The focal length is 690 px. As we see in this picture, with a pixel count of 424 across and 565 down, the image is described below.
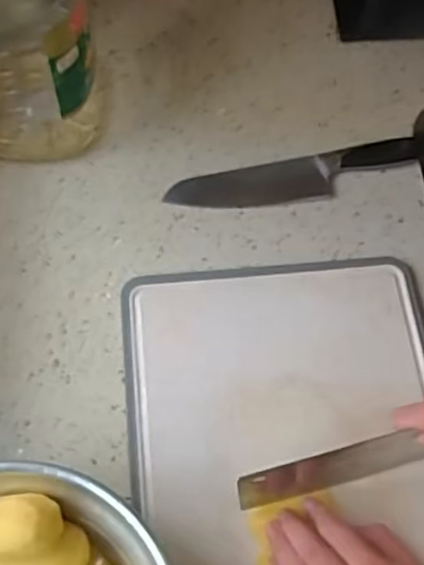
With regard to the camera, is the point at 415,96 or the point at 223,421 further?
the point at 415,96

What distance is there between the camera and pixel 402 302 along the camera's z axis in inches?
26.61

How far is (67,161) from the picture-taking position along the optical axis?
2.420 feet

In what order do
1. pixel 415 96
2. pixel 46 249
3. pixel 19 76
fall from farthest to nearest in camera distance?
1. pixel 415 96
2. pixel 46 249
3. pixel 19 76

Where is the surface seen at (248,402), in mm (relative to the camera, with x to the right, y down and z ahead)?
(32, 108, 627)

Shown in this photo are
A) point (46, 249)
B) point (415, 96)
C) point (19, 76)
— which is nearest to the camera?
point (19, 76)

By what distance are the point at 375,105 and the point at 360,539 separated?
475mm

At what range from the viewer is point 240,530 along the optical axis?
0.58 m

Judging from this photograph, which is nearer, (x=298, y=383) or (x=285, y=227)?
(x=298, y=383)

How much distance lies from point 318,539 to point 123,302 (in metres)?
0.28

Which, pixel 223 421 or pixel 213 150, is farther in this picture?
pixel 213 150

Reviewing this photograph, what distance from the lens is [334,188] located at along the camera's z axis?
734mm

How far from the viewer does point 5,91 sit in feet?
2.06

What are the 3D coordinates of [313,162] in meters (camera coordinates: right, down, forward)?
(0.109, -0.130, 0.739)

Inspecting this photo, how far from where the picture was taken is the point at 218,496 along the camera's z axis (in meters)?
0.59

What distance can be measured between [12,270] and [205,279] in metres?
0.19

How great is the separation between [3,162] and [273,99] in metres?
0.31

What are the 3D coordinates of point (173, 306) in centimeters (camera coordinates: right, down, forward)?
(-3.7, 2.2, 65.5)

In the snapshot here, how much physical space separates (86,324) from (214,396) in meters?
0.14

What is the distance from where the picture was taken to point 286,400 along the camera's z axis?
629mm

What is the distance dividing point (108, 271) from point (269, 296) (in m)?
0.16

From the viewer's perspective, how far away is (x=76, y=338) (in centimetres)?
65.9

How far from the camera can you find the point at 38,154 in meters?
0.73
